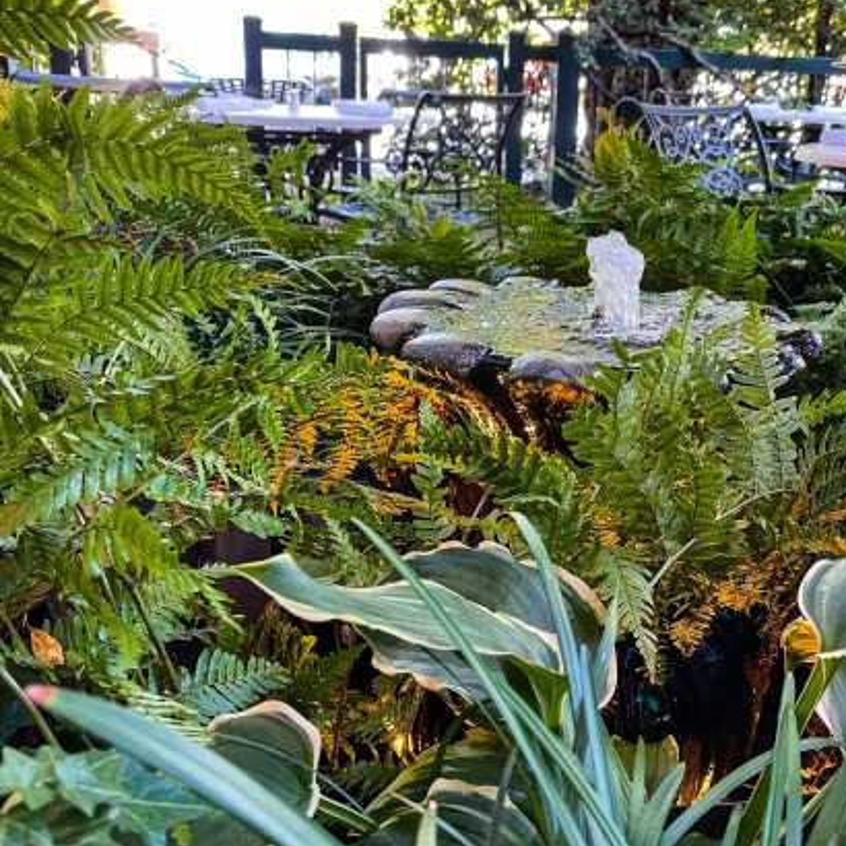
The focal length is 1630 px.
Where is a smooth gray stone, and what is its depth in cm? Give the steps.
Pixel: (446, 353)
Edge pixels: (403, 349), (483, 358)
Size in pixels = √((483 − 403)² + (358 − 349)²) = 81 px
True size ≈ 12.7 cm
Distance from the camera = focal length × true size / size in pixels = 1630 × 12.7 / 81 = 255.6 cm
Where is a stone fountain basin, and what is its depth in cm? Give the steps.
Pixel: (547, 327)
Edge pixels: (370, 327), (816, 335)
Size in pixels = √((816 − 370)² + (335 − 327)²) = 446 px
True size ≈ 74.9 cm
Distance from the camera = focal length × true size / size in pixels = 1630 × 74.9 / 446 = 273.7 cm
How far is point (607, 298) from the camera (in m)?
2.788
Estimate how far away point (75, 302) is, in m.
1.720
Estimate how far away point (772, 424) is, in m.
2.255
